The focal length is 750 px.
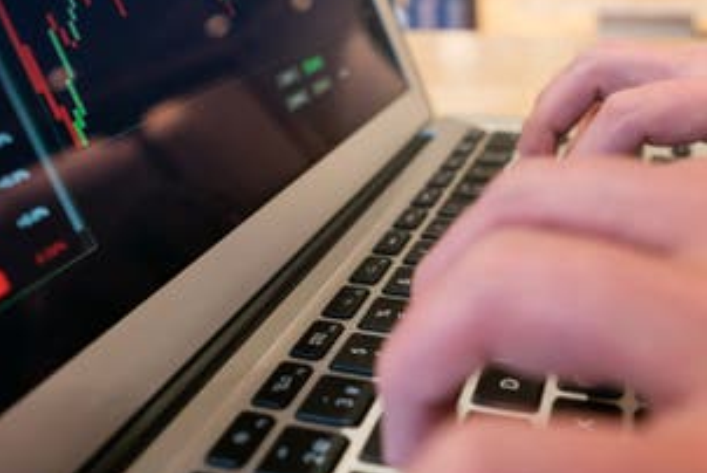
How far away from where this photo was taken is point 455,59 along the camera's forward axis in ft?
3.39

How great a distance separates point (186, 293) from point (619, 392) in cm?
21

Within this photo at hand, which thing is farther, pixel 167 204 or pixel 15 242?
pixel 167 204

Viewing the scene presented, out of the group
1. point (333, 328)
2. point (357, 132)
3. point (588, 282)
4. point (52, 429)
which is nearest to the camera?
point (588, 282)

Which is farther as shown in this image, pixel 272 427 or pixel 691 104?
pixel 691 104

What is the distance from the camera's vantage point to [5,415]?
305 millimetres

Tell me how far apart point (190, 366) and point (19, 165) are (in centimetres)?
11

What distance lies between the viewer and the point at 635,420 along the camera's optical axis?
12.1 inches

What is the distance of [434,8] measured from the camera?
273 cm

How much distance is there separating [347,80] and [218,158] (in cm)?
18

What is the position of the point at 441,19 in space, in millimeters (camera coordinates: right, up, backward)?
(328, 802, -2699)

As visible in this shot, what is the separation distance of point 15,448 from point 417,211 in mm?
277

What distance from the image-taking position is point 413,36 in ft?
4.07

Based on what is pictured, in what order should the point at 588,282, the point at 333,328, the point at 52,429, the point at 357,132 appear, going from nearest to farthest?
the point at 588,282
the point at 52,429
the point at 333,328
the point at 357,132

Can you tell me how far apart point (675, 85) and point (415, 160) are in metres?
0.25

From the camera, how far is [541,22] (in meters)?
4.61

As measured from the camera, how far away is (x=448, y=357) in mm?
236

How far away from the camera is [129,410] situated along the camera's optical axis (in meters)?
0.35

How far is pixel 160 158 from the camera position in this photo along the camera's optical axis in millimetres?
417

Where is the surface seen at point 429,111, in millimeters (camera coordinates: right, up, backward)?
(74, 119, -701)

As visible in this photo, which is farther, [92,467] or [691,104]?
[691,104]

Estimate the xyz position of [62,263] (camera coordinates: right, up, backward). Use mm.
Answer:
(-117, -8, -350)

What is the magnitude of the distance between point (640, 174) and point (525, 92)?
605mm
